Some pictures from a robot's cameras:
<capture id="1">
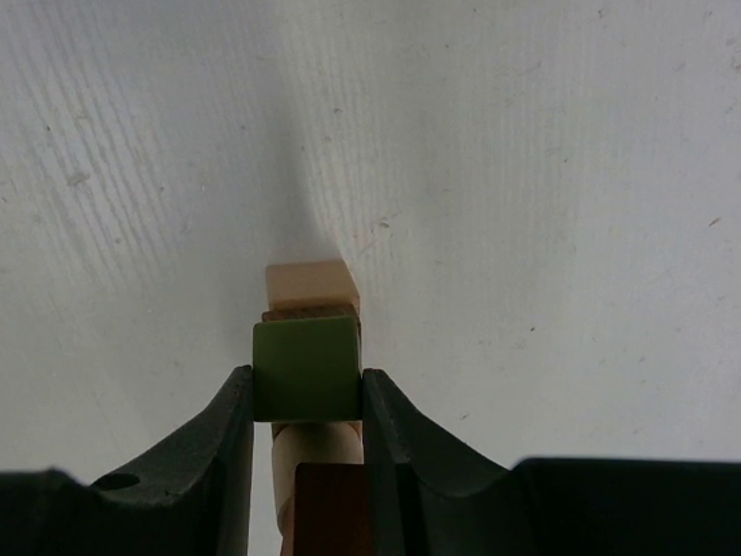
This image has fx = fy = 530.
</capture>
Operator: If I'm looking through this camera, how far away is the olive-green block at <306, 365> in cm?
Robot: Approximately 14.2 centimetres
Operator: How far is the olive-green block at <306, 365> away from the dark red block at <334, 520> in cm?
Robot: Approximately 3.9 centimetres
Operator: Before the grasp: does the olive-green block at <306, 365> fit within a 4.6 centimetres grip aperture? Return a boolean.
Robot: True
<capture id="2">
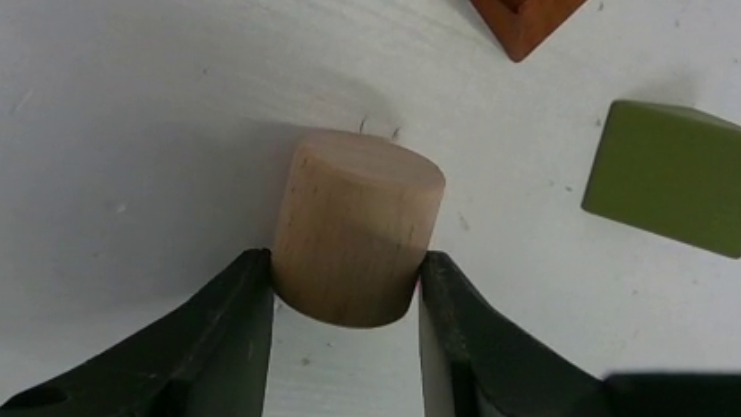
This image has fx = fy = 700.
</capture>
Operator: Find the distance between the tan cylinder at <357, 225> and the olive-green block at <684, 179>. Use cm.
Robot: Approximately 8.5 centimetres
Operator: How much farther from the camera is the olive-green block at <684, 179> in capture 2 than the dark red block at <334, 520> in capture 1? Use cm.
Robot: 3.0 centimetres
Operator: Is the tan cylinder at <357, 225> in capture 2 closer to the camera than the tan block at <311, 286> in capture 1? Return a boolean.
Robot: True
